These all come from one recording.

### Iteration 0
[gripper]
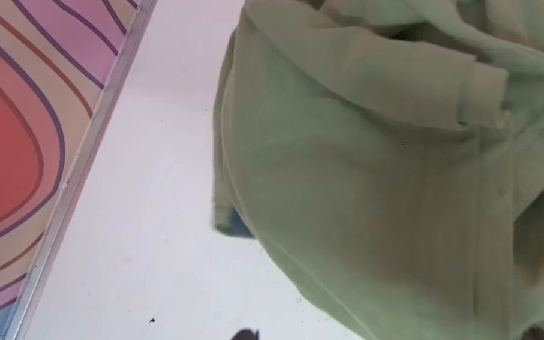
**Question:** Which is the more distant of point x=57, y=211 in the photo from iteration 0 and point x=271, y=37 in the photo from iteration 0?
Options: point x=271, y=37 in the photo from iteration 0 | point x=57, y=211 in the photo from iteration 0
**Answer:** point x=57, y=211 in the photo from iteration 0


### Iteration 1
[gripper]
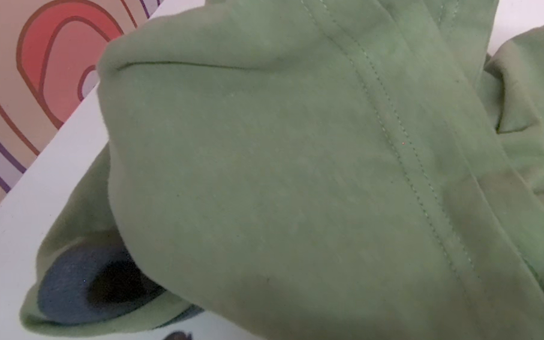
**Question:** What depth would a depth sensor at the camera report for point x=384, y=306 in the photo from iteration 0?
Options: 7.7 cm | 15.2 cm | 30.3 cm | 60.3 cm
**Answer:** 15.2 cm

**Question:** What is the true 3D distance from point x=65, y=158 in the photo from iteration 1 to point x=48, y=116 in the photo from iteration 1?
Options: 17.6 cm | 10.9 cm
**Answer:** 10.9 cm

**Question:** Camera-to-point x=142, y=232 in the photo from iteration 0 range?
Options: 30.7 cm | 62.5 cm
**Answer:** 30.7 cm

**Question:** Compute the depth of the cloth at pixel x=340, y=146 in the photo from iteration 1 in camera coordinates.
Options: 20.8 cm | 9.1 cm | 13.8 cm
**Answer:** 13.8 cm

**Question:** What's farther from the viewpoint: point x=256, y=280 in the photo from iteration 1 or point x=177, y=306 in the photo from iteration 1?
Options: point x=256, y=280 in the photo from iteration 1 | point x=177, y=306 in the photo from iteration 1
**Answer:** point x=177, y=306 in the photo from iteration 1

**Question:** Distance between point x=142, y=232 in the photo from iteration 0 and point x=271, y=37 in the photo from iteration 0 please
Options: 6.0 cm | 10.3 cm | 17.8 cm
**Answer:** 17.8 cm

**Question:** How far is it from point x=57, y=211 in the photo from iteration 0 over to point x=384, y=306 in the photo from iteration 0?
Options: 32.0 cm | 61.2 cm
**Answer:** 32.0 cm

